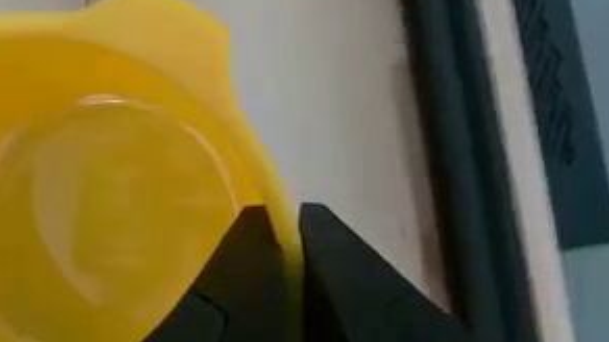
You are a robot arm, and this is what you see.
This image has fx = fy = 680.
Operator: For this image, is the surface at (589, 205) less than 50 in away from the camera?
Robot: yep
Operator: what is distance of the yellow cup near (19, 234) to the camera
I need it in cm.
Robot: ~13.0 cm
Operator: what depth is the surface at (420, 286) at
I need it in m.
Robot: ~0.232 m
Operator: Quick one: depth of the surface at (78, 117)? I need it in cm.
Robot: ~13.0 cm
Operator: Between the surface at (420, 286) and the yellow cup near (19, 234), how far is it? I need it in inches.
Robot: ~5.5 in
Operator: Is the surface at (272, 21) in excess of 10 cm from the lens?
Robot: yep
